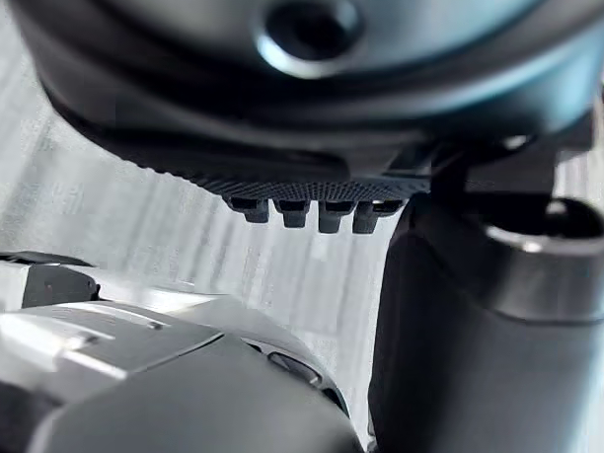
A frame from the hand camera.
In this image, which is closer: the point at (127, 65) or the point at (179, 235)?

point at (127, 65)

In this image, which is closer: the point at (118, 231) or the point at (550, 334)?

point at (550, 334)

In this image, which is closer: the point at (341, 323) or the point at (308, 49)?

point at (308, 49)

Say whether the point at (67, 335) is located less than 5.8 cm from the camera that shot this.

no

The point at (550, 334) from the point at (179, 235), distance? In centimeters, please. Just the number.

60.9

